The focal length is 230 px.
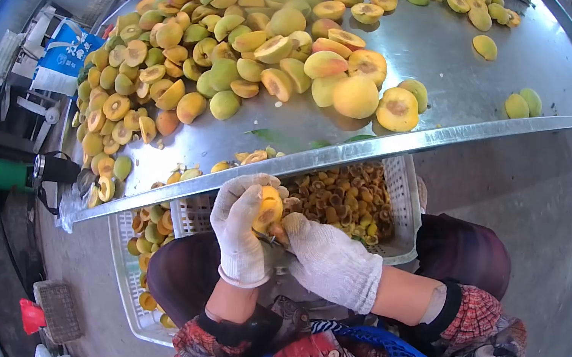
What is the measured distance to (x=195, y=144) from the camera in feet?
1.38

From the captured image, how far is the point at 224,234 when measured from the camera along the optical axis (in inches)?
8.90

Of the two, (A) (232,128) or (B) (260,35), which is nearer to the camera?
(B) (260,35)

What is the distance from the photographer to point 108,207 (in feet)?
1.31

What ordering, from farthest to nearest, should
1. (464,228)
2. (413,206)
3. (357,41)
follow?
(413,206), (357,41), (464,228)

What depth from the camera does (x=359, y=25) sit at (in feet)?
1.24

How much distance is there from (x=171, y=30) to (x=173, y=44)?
3.4cm

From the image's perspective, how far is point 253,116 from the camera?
0.40 metres

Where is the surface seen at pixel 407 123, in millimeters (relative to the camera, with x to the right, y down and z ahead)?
(175, -82, 297)

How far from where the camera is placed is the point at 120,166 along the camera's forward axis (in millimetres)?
451

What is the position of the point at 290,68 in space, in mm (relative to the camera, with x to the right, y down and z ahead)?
(7, -172, 332)

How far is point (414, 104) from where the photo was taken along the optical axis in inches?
11.51

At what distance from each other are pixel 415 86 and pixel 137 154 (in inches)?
22.96

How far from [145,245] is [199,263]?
0.43 m

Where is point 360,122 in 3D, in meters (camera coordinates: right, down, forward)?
(0.116, -0.089, 0.345)

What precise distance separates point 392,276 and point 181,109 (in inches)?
17.43

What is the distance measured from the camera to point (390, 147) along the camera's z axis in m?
0.28

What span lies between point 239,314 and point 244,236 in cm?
11.0

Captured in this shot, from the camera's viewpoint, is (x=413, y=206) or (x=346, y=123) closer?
(x=346, y=123)

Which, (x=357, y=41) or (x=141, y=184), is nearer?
(x=357, y=41)

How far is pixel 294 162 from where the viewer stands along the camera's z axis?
1.009 ft

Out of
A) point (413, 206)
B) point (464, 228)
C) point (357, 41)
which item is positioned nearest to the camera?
point (464, 228)

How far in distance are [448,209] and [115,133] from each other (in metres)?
1.00
